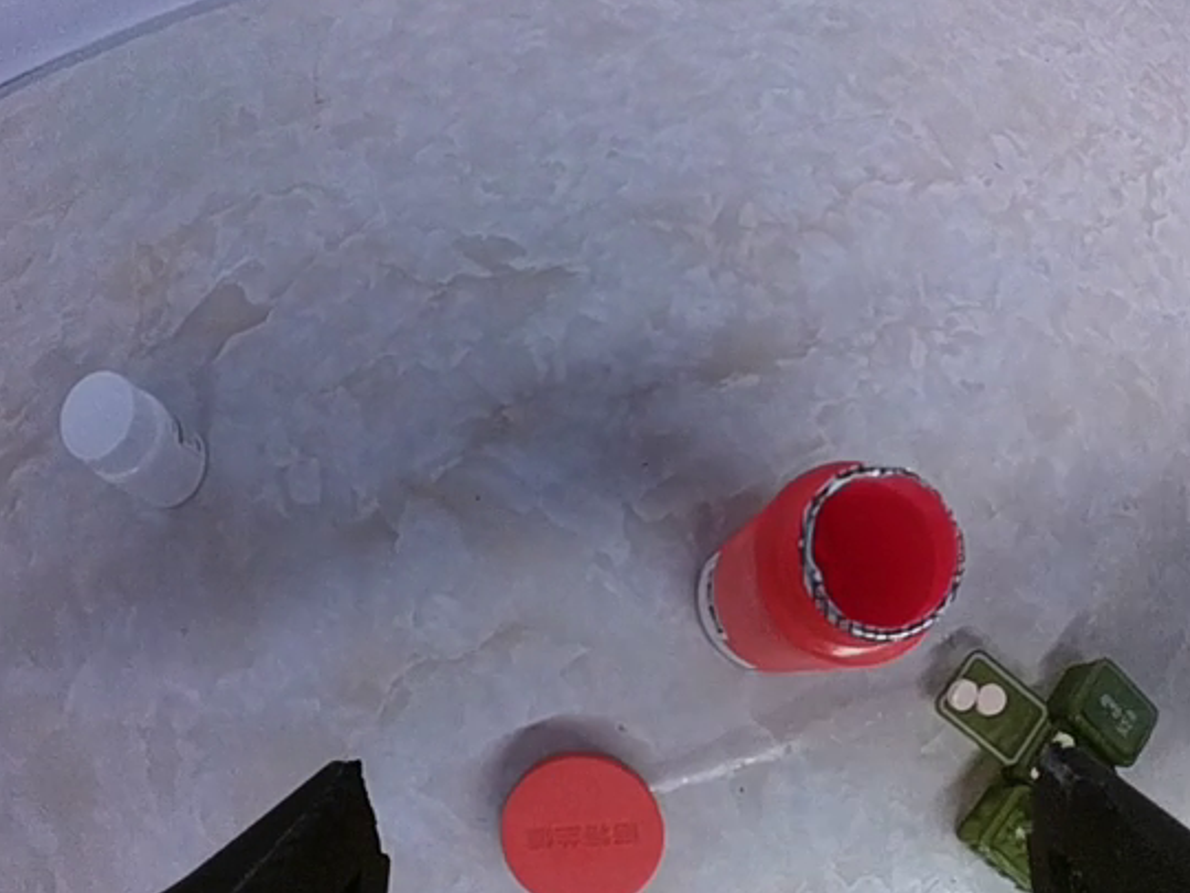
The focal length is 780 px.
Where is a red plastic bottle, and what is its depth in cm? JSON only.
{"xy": [836, 581], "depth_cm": 17.1}
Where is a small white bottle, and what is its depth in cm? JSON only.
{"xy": [115, 426], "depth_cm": 19.1}
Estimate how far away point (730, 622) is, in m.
0.218
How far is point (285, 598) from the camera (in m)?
0.239
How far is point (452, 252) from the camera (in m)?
0.292
